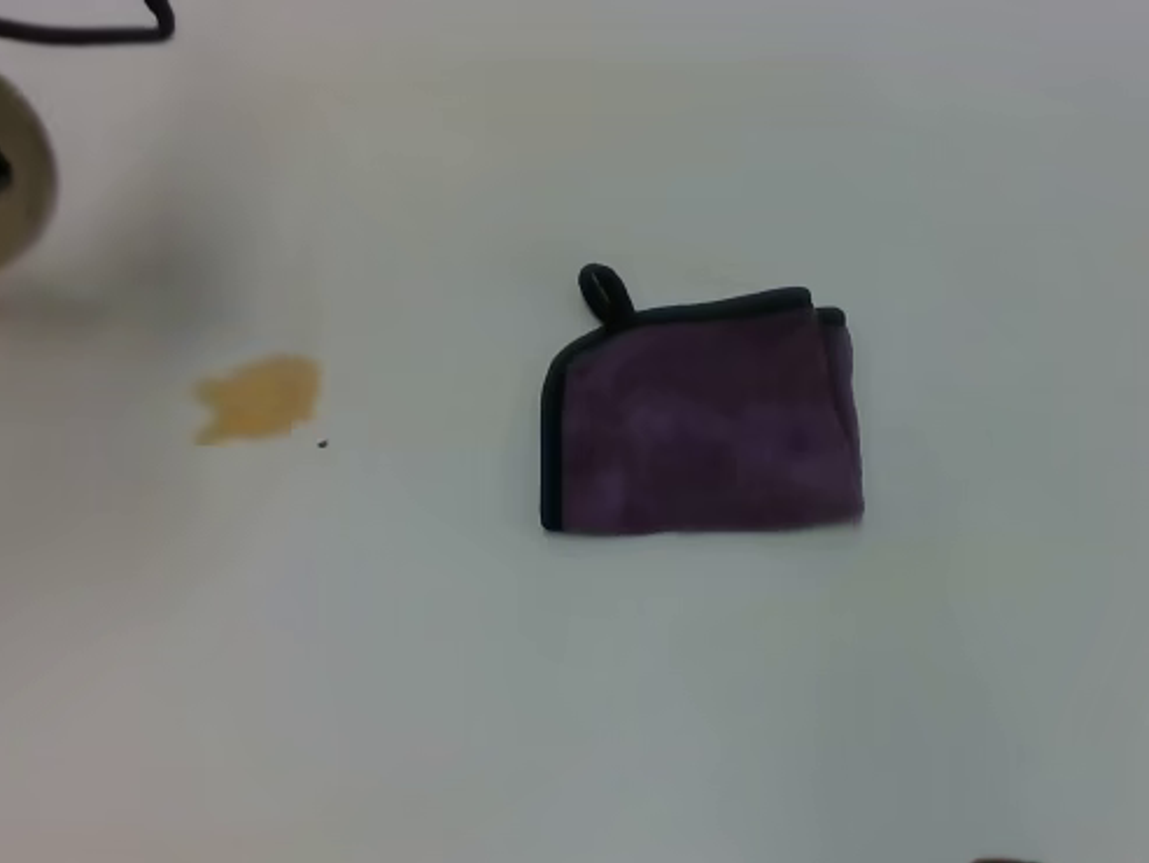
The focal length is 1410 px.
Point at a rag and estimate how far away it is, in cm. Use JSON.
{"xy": [707, 421], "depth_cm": 57.4}
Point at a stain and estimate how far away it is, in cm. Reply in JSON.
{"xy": [255, 400], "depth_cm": 59.5}
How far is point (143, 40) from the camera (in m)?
0.721
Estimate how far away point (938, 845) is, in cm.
48.8
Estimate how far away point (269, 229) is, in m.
0.649
